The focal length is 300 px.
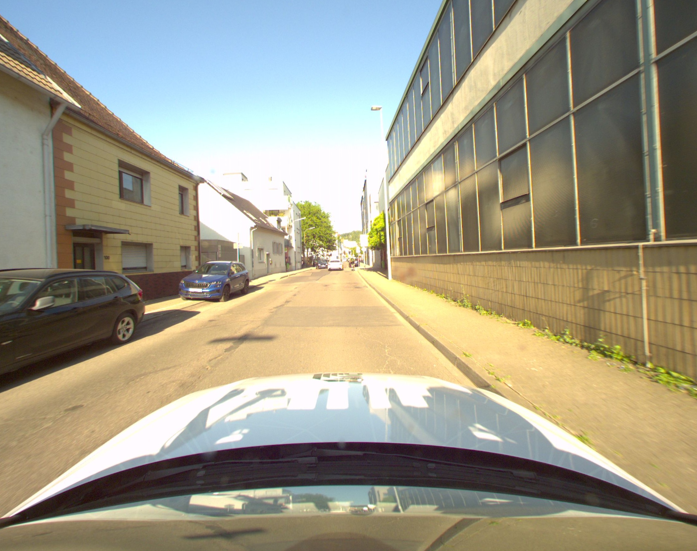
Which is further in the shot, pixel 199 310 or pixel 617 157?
pixel 199 310

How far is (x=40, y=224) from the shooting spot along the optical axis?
7764 millimetres

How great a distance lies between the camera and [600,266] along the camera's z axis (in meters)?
4.07

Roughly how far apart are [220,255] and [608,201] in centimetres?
1998

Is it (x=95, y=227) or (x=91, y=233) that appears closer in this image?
(x=91, y=233)

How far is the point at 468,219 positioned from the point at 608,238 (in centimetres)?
401

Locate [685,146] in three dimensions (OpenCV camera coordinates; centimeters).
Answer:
(336, -128, 314)

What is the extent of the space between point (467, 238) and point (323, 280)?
14985 mm

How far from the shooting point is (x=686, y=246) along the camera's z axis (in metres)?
3.07

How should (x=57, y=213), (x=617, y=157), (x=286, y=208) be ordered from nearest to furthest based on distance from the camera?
(x=617, y=157), (x=57, y=213), (x=286, y=208)

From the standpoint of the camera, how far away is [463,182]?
7967 mm

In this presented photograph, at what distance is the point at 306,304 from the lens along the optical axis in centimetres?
1060

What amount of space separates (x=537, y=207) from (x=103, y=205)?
12.5 m

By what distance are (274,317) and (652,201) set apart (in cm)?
746

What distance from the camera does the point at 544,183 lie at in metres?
5.09

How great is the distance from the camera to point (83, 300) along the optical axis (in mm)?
6078

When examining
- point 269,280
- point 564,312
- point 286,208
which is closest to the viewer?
point 564,312

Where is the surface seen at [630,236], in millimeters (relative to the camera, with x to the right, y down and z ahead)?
(3340, -469, 3767)

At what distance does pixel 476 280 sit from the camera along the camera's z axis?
754 centimetres

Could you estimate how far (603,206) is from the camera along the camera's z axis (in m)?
4.09

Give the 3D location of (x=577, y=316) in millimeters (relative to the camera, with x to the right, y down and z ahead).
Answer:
(3238, 561, 4536)

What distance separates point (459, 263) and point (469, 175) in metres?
2.28

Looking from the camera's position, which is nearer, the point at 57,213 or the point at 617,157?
the point at 617,157
